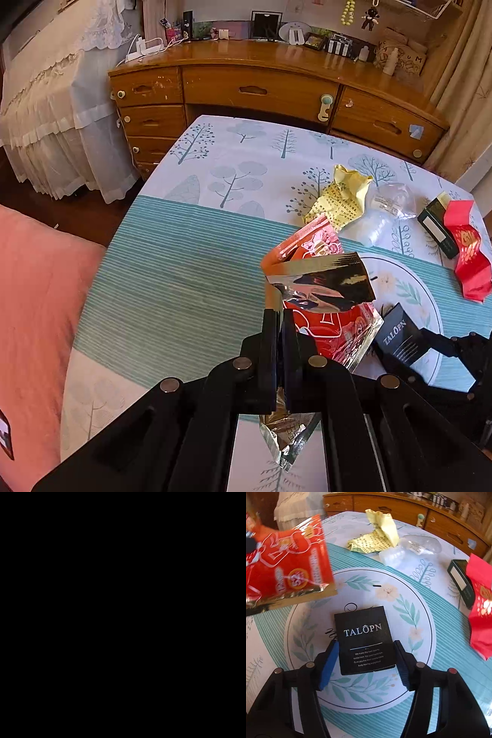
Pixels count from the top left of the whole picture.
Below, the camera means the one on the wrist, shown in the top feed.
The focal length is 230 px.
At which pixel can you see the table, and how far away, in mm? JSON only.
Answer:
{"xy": [190, 265], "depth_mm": 255}

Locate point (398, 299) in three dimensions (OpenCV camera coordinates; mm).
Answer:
(179, 62, 228)

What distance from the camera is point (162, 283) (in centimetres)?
24.5

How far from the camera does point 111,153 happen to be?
0.963m

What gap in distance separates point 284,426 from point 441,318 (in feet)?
0.859

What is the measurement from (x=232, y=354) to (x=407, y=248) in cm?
26.4

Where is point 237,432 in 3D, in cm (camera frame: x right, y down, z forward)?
(-1.4, 17.3, 16.6)

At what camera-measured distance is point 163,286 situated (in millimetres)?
243

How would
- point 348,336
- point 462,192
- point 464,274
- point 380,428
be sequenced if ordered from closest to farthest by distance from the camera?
point 380,428 → point 348,336 → point 464,274 → point 462,192

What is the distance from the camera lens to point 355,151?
373mm

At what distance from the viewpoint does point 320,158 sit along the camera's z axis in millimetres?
354

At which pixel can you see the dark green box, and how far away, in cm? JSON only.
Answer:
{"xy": [438, 227], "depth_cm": 25.7}

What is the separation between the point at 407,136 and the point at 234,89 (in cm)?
54.2

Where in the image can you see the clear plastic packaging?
(383, 212)

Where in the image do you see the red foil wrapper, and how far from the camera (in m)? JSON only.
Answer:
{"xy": [326, 299], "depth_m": 0.126}

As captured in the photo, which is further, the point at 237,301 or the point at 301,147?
the point at 301,147

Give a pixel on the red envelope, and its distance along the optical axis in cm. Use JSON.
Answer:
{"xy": [470, 250], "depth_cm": 22.7}

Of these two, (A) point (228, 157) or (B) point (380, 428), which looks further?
(A) point (228, 157)

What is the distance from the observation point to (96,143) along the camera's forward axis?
0.860 m

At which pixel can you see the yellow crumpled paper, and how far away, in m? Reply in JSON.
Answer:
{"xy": [341, 197], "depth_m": 0.270}

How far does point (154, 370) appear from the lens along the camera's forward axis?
0.646 feet

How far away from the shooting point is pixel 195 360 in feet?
0.665

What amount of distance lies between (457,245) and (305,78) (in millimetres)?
557
